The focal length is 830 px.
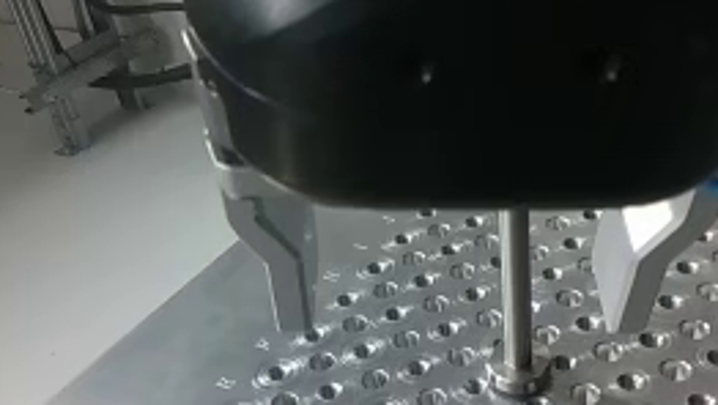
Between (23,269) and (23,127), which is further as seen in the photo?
(23,127)

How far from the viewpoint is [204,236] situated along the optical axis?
1610 mm

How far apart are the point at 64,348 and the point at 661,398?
1.303m

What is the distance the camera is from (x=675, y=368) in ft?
0.789

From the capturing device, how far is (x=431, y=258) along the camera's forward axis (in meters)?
0.303

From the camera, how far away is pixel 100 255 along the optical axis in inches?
63.27

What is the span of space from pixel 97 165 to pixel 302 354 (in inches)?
68.99

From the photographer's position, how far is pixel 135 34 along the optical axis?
2.050 meters

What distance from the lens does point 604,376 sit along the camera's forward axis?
24.2 centimetres

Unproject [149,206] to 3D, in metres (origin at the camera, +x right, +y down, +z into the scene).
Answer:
(-0.429, 0.010, 1.732)

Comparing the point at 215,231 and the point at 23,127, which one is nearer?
the point at 215,231

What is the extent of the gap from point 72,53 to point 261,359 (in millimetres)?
1831

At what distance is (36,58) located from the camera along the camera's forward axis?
1897 mm

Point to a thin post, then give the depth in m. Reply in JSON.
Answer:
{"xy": [516, 288], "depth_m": 0.225}

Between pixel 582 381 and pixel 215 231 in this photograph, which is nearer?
pixel 582 381

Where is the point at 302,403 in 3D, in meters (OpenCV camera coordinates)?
(-0.017, 0.061, 0.249)

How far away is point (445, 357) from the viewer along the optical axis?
0.258 meters

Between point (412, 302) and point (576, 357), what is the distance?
0.197 feet
